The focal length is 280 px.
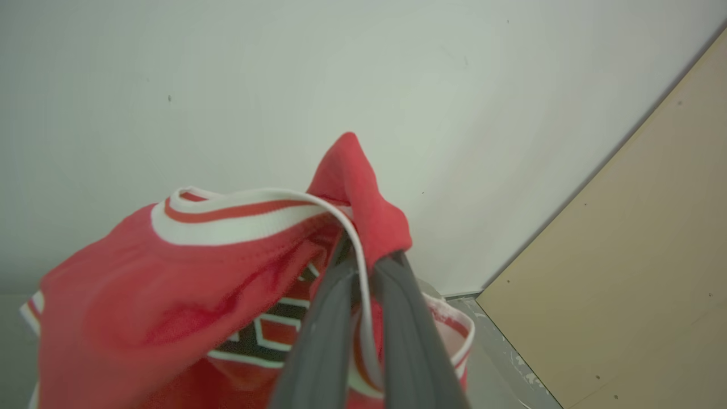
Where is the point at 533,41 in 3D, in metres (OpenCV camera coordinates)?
(0.369, -0.387, 0.592)

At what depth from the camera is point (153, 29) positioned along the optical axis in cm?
31.9

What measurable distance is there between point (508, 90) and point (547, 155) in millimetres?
294

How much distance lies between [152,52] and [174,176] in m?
0.176

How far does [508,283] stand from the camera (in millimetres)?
1043

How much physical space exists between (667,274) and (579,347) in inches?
12.64

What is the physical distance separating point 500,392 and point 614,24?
882 millimetres

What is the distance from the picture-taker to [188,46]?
346 millimetres

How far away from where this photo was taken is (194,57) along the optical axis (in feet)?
1.167

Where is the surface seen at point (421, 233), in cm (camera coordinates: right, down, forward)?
(16.3, 4.9, 79.9)

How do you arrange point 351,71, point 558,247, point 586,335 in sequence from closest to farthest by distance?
point 351,71 < point 586,335 < point 558,247

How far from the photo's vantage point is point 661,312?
0.685 metres

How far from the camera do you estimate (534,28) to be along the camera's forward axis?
1.865ft

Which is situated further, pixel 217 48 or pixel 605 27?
pixel 605 27

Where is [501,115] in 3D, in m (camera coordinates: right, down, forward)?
(0.340, -0.253, 0.687)

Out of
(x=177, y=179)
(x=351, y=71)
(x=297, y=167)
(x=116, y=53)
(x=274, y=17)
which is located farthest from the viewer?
(x=297, y=167)

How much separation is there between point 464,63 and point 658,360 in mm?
902

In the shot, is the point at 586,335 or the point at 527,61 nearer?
the point at 527,61

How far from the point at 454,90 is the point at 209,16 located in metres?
0.470

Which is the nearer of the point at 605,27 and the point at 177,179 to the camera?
the point at 177,179

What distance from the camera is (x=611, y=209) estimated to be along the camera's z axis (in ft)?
2.720

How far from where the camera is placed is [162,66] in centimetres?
34.4

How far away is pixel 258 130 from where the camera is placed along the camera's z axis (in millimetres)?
454
